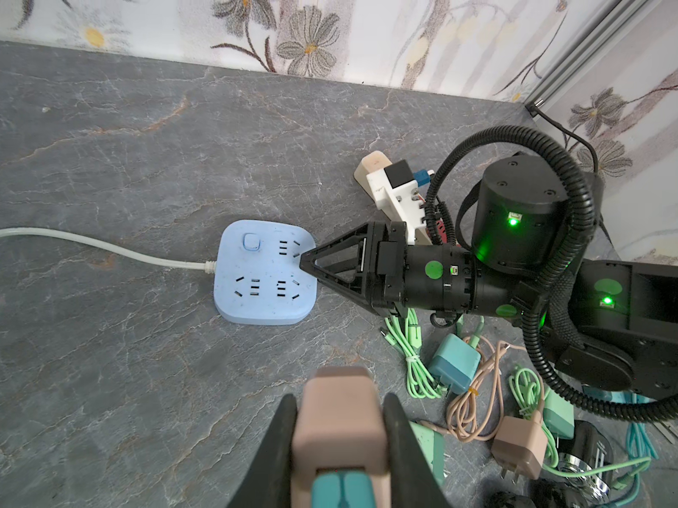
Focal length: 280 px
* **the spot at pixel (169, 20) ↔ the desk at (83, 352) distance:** 39 cm
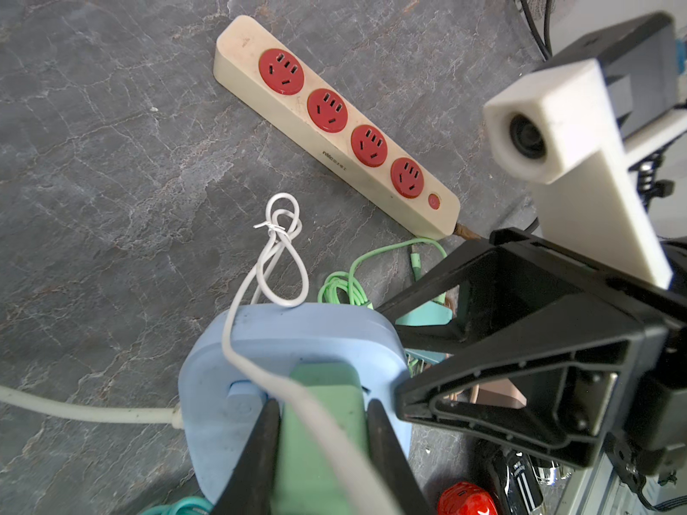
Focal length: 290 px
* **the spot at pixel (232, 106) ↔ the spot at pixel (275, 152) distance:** 5 cm
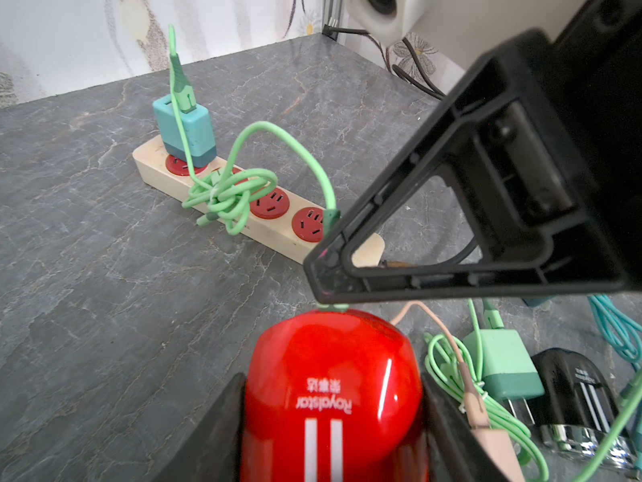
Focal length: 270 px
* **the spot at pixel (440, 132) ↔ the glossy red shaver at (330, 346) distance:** 6 cm
